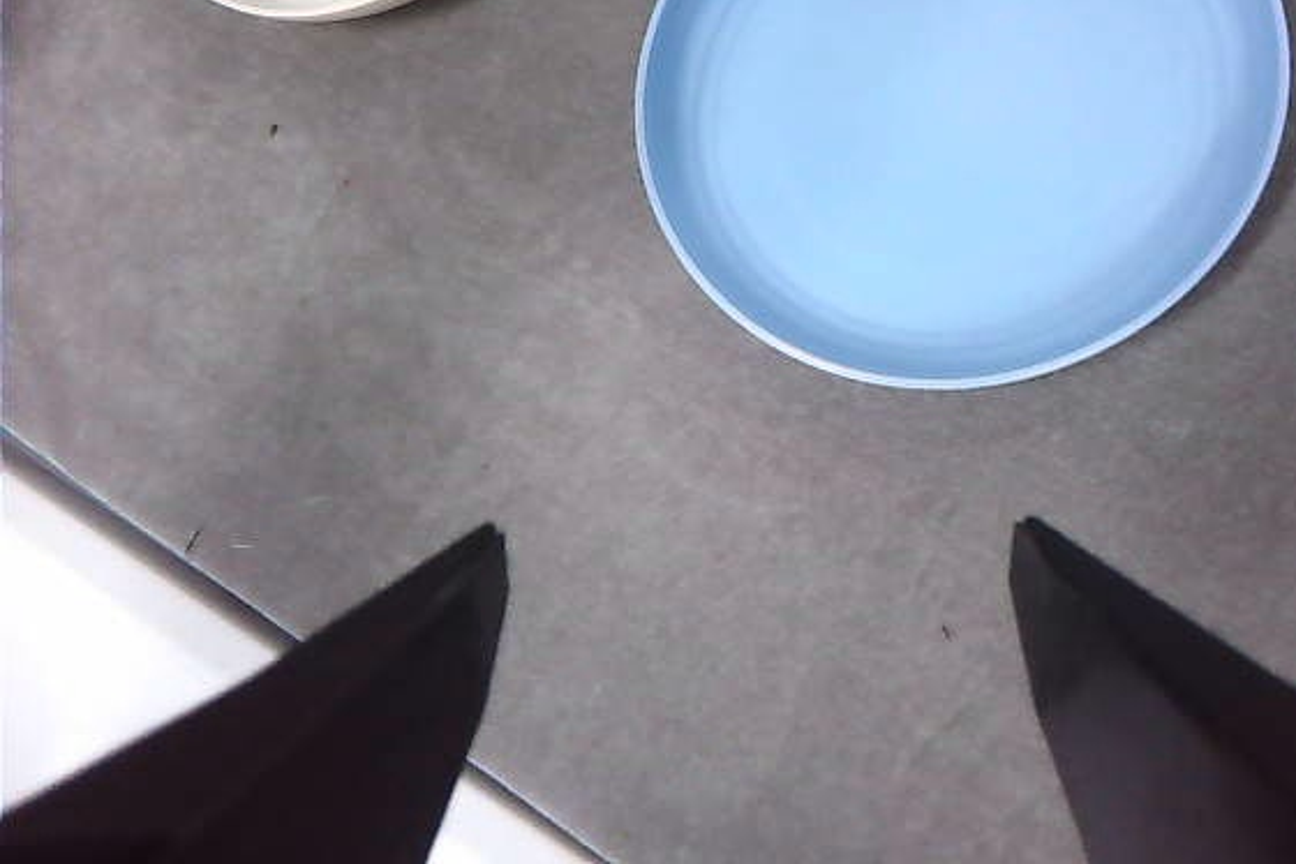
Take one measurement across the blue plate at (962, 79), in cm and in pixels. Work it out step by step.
Real span: about 19.9 cm
Edge pixels: (638, 90), (1287, 90)
Span in pixels = 1287 - 638 = 649 px
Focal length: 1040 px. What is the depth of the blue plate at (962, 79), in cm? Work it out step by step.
Depth = focal length * real span / span in pixels = 1040 * 19.9 / 649 = 31.9 cm
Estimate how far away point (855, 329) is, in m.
0.33
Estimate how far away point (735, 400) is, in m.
0.34
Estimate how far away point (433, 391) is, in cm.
36.6
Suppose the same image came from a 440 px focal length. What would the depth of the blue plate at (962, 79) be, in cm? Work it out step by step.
Depth = focal length * real span / span in pixels = 440 * 19.9 / 649 = 13.5 cm
